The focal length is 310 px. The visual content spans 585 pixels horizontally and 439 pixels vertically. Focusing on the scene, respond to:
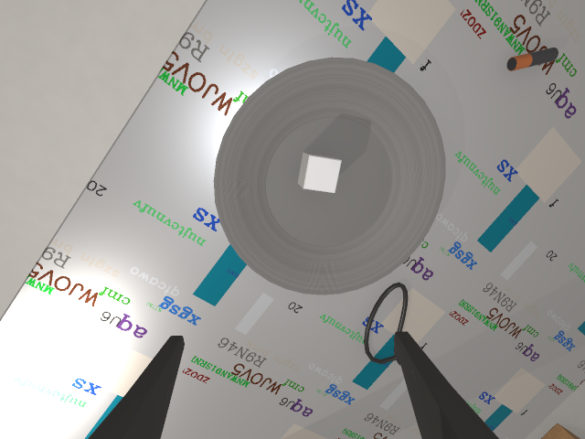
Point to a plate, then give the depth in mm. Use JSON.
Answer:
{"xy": [369, 186], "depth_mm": 359}

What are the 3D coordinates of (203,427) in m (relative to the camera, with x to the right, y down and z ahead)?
(-0.122, 0.285, 0.426)

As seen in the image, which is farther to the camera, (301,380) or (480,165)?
(301,380)

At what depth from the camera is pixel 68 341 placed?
35.9 cm

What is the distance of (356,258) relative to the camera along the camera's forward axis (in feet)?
1.230

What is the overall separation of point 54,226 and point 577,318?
4.780ft

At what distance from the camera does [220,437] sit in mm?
436

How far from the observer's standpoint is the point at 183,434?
42.4 centimetres

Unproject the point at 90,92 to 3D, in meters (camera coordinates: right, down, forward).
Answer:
(-0.663, -0.417, 1.023)

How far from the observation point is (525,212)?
1.339 ft

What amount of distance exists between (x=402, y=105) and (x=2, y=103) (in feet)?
4.146

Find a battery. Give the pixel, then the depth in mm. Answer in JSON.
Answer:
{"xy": [532, 58], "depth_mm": 335}

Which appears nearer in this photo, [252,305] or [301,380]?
[252,305]

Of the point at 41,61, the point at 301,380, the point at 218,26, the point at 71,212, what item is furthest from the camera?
the point at 41,61

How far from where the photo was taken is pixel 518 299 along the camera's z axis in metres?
0.450

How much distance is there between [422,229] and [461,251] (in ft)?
0.289

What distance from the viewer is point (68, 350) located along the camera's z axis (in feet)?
1.189

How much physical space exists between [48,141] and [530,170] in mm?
1310

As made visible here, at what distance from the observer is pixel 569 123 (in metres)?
0.381

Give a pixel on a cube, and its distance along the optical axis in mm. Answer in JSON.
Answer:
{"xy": [319, 172], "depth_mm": 310}
